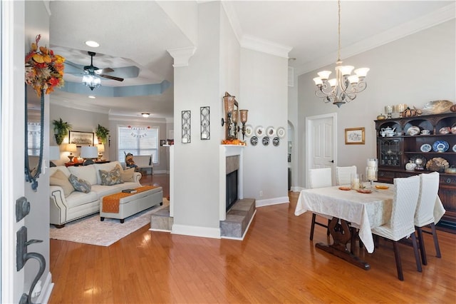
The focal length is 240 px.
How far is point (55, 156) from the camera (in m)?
3.543
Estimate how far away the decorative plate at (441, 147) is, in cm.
399.2
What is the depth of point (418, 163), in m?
4.225
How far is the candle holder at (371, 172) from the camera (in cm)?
316.6
